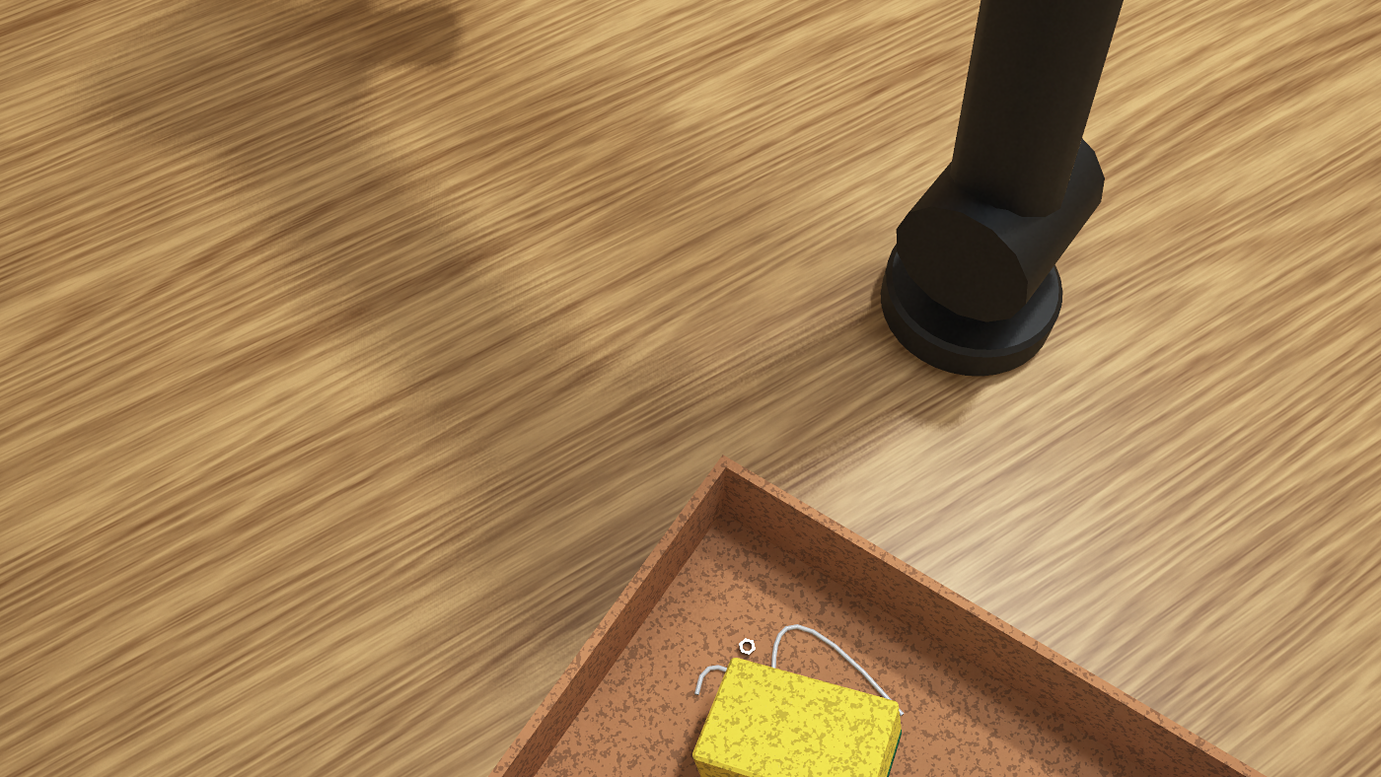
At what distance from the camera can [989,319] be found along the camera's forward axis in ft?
2.806

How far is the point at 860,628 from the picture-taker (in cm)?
81.6

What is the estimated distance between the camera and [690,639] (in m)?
0.810

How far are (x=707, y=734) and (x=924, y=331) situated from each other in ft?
1.137

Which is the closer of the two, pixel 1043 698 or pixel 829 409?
pixel 1043 698

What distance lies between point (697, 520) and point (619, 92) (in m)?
0.435

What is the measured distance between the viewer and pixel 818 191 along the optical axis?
1008 mm

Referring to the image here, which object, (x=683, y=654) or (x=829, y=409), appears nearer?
(x=683, y=654)

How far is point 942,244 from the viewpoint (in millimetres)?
828

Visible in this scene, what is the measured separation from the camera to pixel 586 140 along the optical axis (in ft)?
3.382

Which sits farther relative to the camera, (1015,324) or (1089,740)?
(1015,324)

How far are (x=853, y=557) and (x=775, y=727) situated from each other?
0.128 metres

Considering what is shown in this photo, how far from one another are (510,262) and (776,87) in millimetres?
291

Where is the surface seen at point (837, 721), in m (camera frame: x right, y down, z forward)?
(0.086, 0.193, 0.708)

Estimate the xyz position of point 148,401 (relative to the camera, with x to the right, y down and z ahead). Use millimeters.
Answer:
(-399, 10, 896)

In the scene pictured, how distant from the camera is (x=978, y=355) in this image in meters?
0.893

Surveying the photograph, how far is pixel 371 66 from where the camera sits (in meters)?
1.069

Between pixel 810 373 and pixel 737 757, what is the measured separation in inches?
12.51

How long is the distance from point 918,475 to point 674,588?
0.197 meters

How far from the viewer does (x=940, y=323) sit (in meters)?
0.902

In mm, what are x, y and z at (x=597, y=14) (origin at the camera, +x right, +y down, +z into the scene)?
(-85, -340, 1107)
